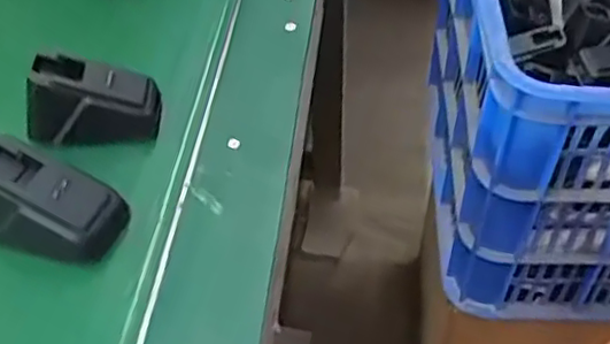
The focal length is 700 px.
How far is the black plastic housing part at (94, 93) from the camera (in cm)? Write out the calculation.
Edge pixels: (26, 99), (161, 99)
Physical size ~ 7.4 cm
Size in pixels = 161 - 26 = 135 px
Distance = focal length * physical size / size in pixels = 700 * 7.4 / 135 = 38.4 cm
